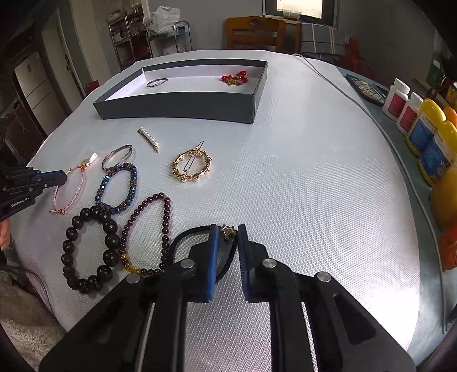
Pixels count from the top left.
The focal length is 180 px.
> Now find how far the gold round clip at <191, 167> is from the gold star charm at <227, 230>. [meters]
0.077
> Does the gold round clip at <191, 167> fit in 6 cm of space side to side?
Yes.
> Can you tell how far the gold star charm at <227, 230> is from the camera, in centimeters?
13.1
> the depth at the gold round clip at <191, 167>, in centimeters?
17.4
